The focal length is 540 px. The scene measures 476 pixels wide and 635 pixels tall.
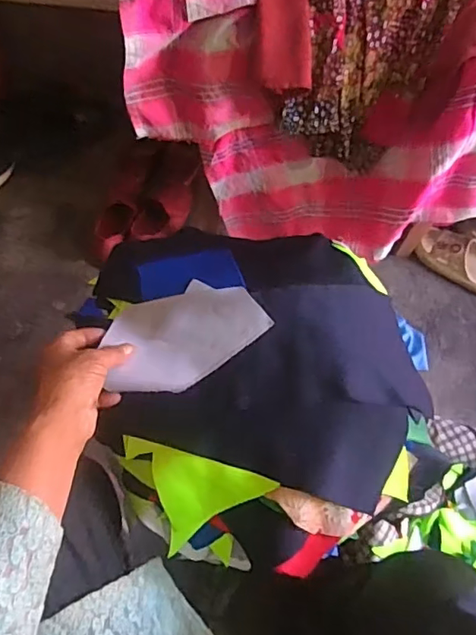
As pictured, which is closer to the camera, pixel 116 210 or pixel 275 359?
pixel 275 359

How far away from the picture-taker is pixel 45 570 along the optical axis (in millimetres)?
378

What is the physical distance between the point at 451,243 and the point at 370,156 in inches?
15.78

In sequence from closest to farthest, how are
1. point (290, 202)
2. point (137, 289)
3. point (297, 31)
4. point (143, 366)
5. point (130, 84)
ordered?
1. point (143, 366)
2. point (137, 289)
3. point (297, 31)
4. point (130, 84)
5. point (290, 202)

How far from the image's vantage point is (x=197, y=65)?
75.6cm

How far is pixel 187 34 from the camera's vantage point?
2.390ft

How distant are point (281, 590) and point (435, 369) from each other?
0.546m

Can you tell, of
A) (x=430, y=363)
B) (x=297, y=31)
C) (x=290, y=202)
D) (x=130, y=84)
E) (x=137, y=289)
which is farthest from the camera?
(x=430, y=363)

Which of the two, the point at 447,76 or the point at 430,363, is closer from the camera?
the point at 447,76

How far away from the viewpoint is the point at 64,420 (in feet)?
1.360

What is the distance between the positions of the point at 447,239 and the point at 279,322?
0.792 metres

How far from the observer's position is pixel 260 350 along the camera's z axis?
20.68 inches

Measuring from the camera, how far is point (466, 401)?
3.537 feet

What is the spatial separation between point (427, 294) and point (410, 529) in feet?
1.708

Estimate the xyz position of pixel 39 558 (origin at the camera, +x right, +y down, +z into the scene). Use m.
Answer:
(-0.136, 0.164, 0.370)

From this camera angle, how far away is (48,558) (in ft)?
1.250

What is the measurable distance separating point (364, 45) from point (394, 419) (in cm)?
52.0

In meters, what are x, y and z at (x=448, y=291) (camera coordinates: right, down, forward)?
(0.452, -0.057, 1.192)

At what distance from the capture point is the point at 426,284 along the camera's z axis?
1190mm

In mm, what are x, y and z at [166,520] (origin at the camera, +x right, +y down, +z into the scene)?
(-68, 189, 513)

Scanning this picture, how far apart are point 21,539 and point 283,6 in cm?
67.6

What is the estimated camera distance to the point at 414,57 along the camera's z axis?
76.3cm

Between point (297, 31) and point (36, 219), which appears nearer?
point (297, 31)
